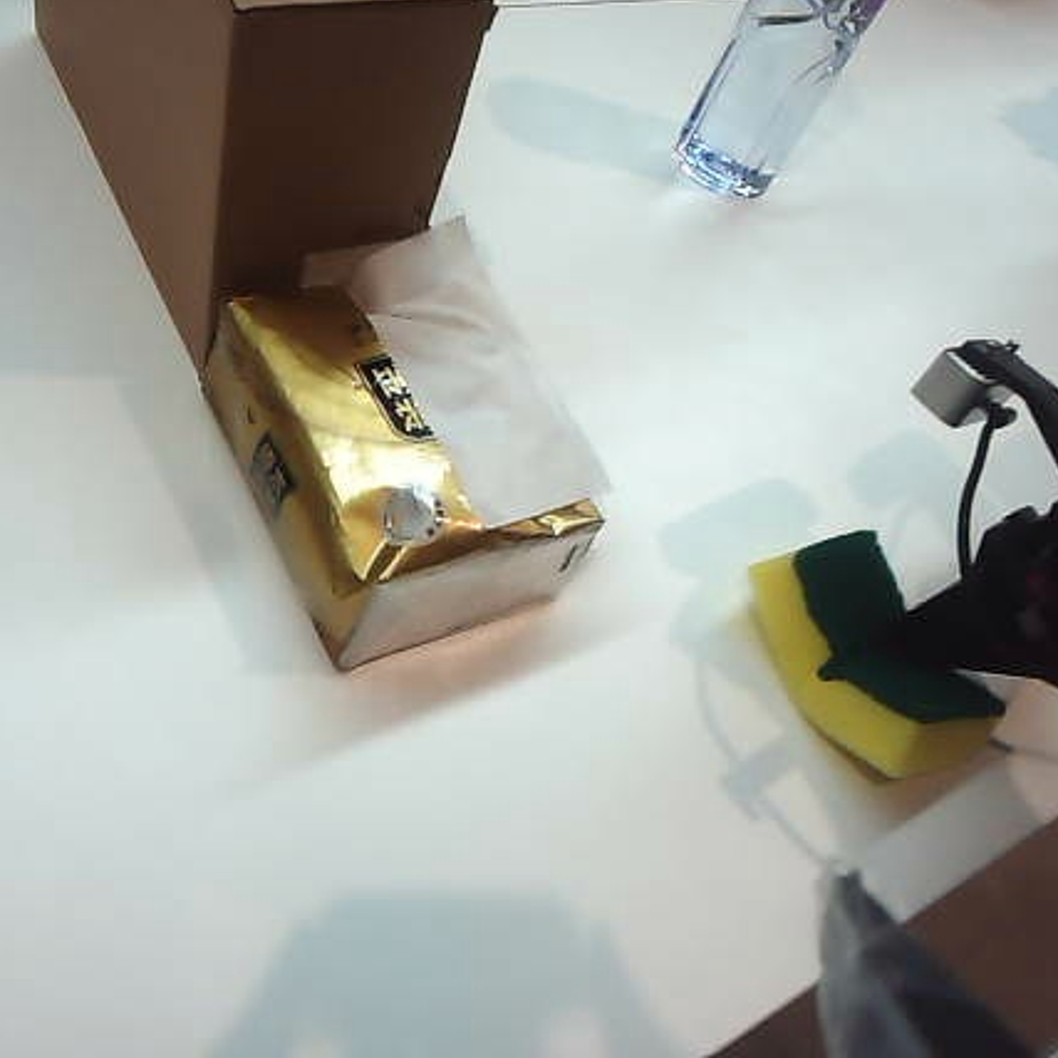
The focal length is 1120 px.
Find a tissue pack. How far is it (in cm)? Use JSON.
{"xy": [397, 563], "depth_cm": 37.2}
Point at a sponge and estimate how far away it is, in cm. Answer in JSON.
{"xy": [903, 717], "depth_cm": 43.3}
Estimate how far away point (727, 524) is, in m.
0.50
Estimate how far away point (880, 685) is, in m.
0.44
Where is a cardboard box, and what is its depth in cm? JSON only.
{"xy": [258, 30], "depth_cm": 34.1}
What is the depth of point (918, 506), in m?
0.55
